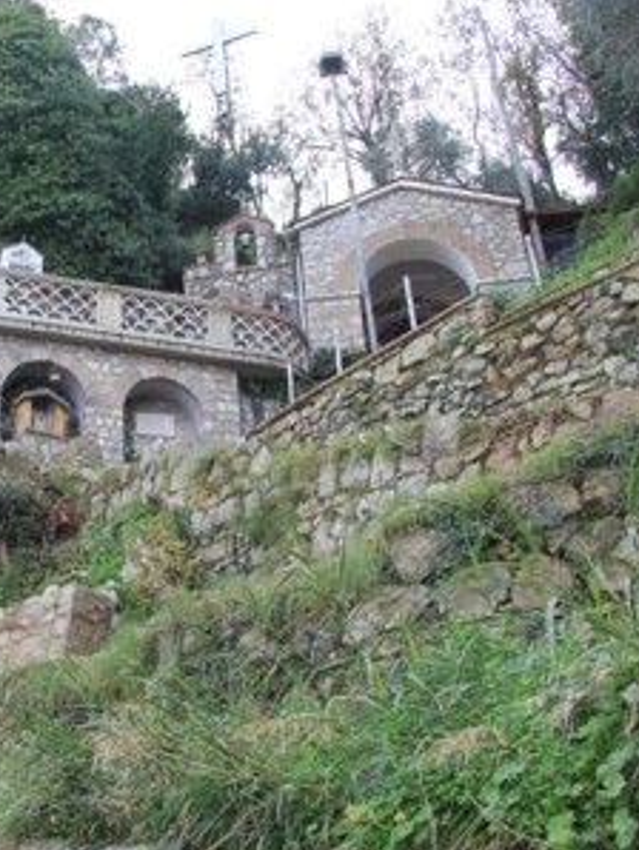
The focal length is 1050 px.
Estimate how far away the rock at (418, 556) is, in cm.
509.8
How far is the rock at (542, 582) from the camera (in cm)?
443.0
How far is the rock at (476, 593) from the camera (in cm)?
465.6
